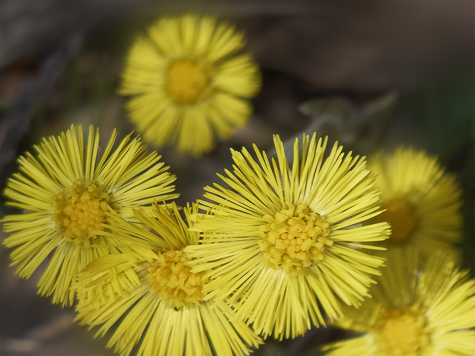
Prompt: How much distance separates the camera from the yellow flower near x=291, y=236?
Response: 2.5 inches

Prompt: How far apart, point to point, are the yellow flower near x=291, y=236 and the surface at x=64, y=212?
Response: 1.2 inches

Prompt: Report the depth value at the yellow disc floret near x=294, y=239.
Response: 2.5 inches

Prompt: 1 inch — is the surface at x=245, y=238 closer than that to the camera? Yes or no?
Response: no

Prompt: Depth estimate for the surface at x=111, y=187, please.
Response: 2.7 inches

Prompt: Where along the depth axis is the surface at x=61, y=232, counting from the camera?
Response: 2.7 inches

